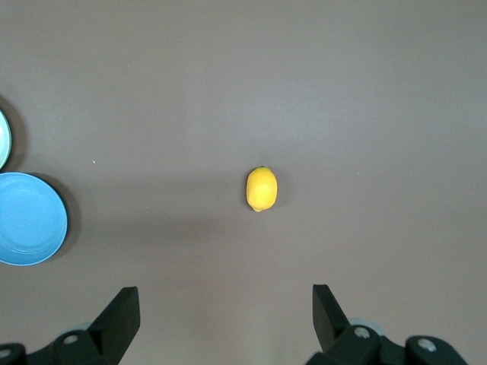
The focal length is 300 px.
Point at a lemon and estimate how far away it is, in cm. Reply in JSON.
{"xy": [261, 182], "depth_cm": 56.6}
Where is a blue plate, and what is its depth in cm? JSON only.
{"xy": [33, 211], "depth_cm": 61.6}
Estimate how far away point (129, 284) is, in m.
0.653
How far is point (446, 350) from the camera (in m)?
0.093
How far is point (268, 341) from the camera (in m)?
0.677
